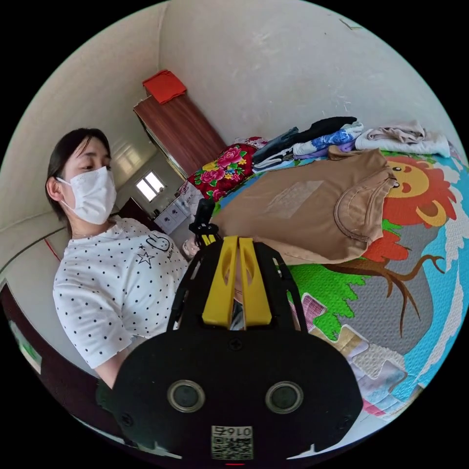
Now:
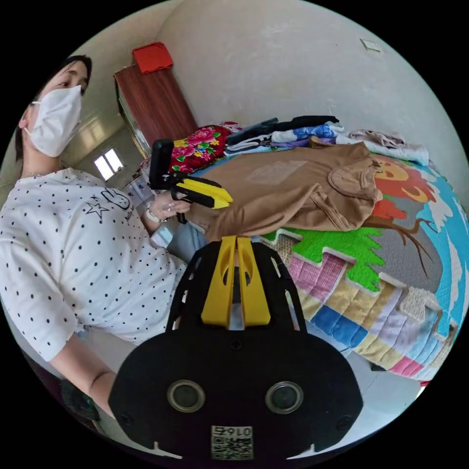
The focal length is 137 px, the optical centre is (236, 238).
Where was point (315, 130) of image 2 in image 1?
[332, 138]
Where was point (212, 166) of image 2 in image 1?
[242, 187]
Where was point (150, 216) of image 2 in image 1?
[185, 251]
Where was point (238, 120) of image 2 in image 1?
[262, 134]
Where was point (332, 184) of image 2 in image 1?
[337, 217]
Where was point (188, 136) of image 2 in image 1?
[218, 158]
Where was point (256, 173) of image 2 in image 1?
[275, 201]
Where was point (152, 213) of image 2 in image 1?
[186, 248]
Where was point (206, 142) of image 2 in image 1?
[234, 163]
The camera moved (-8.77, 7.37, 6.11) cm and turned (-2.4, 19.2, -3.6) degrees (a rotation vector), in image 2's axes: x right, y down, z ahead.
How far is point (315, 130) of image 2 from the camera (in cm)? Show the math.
Same point in image 1: (332, 138)
Lens distortion: too large to triangulate
Depth ≈ 48.3 cm
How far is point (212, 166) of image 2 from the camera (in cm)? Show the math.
Same point in image 1: (242, 187)
Lens distortion: too large to triangulate
Depth ≈ 88.1 cm
